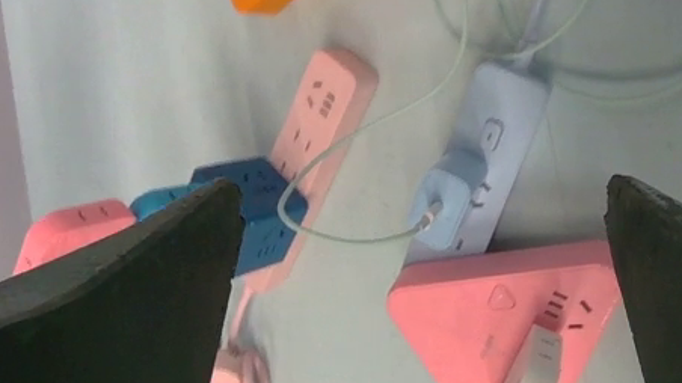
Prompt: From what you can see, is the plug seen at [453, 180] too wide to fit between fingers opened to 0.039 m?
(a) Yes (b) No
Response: (b)

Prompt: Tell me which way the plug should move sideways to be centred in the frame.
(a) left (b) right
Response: (a)

